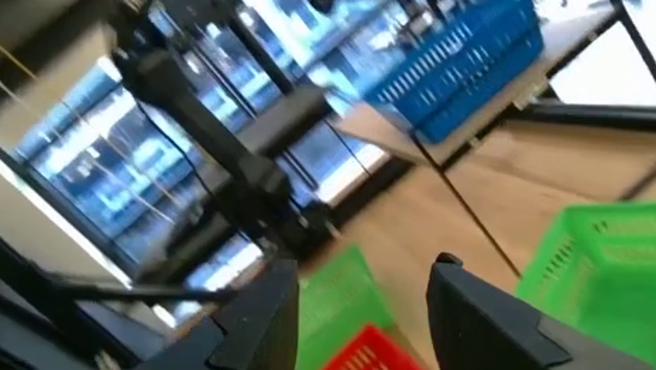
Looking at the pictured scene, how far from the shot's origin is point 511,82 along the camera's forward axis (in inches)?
14.85

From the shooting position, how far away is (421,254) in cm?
56.4

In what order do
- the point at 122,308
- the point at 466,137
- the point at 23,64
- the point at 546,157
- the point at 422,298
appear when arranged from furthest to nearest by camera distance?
the point at 23,64 > the point at 122,308 > the point at 546,157 > the point at 422,298 > the point at 466,137

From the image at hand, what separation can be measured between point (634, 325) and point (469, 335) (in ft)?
1.007

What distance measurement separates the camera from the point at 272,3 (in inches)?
128.48

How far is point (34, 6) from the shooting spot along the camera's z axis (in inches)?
113.89

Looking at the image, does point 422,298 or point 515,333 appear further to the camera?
point 422,298

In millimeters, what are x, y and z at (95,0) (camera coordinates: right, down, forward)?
(-1533, -1211, 3015)

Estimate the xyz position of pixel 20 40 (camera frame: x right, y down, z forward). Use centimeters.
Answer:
(-198.4, -93.1, 293.5)

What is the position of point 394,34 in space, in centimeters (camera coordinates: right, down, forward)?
(48.9, -110.7, 341.7)

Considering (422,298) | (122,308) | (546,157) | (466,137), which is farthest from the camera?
(122,308)

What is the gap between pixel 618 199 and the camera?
0.419 meters

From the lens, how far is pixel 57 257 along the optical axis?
3.127 metres

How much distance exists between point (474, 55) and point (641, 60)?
0.523ft

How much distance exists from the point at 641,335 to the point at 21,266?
771 millimetres

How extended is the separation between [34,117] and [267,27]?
170.7cm

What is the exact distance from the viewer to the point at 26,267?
2.241 feet

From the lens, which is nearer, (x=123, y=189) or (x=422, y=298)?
(x=422, y=298)

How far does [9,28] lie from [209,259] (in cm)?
268.5

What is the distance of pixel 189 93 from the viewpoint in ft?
2.361

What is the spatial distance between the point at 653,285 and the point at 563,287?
0.192 ft

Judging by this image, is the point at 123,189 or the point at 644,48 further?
the point at 123,189

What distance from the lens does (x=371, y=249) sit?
0.663m
